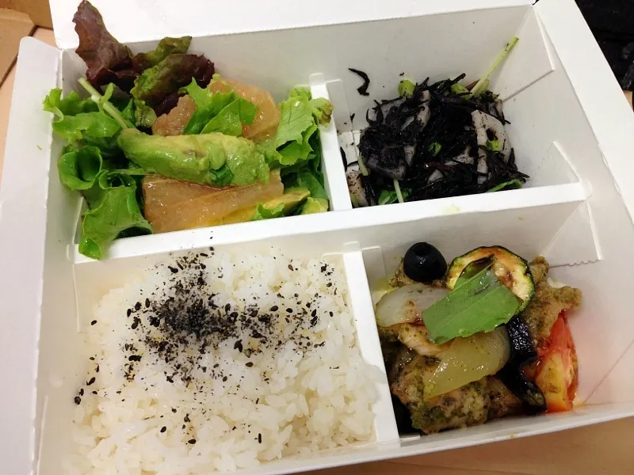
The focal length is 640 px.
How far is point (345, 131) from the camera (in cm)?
33.8
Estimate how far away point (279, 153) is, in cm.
26.9
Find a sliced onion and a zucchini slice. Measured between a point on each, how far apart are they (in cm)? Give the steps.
Sliced onion: pixel (468, 362), depth ≈ 24.0 cm
Zucchini slice: pixel (501, 268), depth ≈ 25.7 cm
Gap in the image plane ≈ 3.8 cm
Depth gap = 25.7 − 24.0 = 1.7 cm
Total distance = √(gap in the image plane² + depth gap²) = √(3.8² + 1.7²) = 4.2 cm
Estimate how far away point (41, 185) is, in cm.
23.8
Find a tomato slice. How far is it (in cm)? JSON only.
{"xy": [558, 368], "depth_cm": 25.1}
